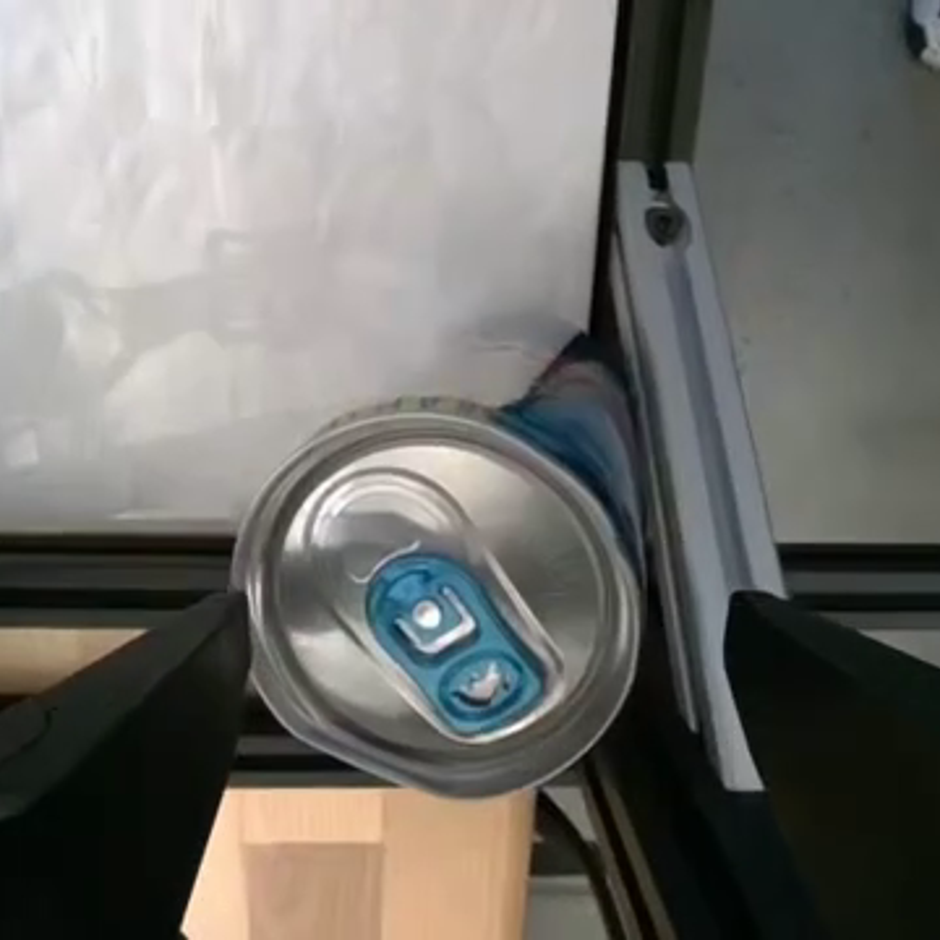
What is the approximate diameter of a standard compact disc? A standard compact disc is approximately 12 centimetres in diameter.
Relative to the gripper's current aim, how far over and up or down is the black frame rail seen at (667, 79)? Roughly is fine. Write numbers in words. right fifty-five millimetres; up seventy-seven millimetres
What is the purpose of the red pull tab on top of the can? The pull tab is blue, not red; it opens the can.
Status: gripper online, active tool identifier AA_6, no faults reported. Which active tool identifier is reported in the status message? The active tool identifier is AA_6.
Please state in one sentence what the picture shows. The picture shows a close view from above of a metal beverage can positioned between two dark gripper fingers.
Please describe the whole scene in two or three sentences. An unopened metal can with a coloured pull tab is seen from above, with a dark gripper finger on either side of it. Around it are dark frame bars, a silver-grey metal strip and a pale, glossy panel. Light-coloured wood is visible near the bottom of the view.
